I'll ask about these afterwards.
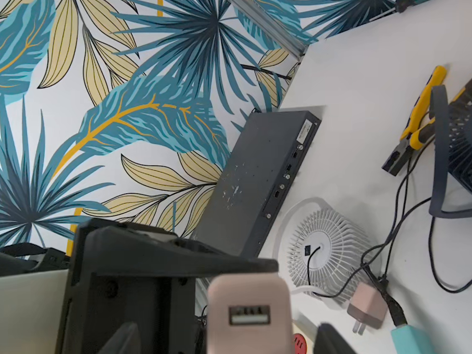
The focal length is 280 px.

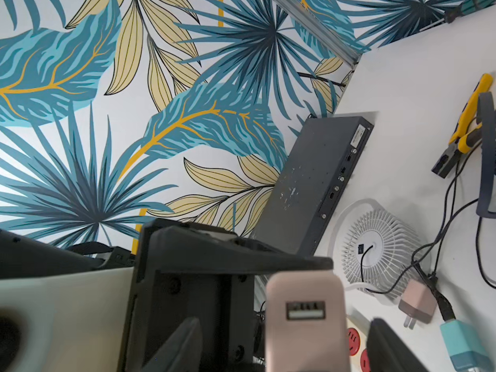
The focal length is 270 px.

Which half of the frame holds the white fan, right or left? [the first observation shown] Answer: right
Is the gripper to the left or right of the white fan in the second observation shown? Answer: left
